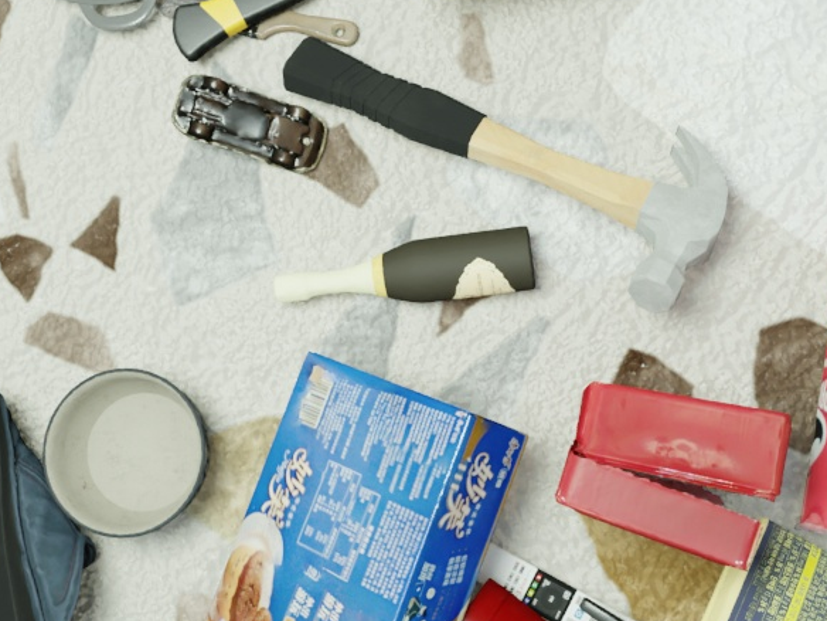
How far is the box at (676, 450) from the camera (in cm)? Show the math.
Edge pixels: (574, 439), (779, 494)
Actual size parallel to the image plane ≈ 13.5 cm
Size in pixels = √((779 - 574)² + (494 - 439)²) = 212 px
Focal length ≈ 1300 px
Depth = focal length · actual size / size in pixels = 1300 · 13.5 / 212 = 82.8 cm
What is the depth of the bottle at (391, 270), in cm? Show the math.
Edge pixels: (274, 293), (535, 260)
Actual size parallel to the image plane ≈ 18.5 cm
Size in pixels = √((535 - 274)² + (293 - 260)²) = 263 px
Depth = focal length · actual size / size in pixels = 1300 · 18.5 / 263 = 91.4 cm
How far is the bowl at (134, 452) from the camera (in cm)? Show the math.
Edge pixels: (125, 369), (125, 537)
Actual size parallel to the image plane ≈ 11.9 cm
Size in pixels = 537 - 369 = 168 px
Depth = focal length · actual size / size in pixels = 1300 · 11.9 / 168 = 92.1 cm
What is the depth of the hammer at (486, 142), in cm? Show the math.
Edge pixels: (303, 38), (688, 271)
Actual size parallel to the image plane ≈ 31.5 cm
Size in pixels = √((688 - 303)² + (271 - 38)²) = 450 px
Depth = focal length · actual size / size in pixels = 1300 · 31.5 / 450 = 91.0 cm
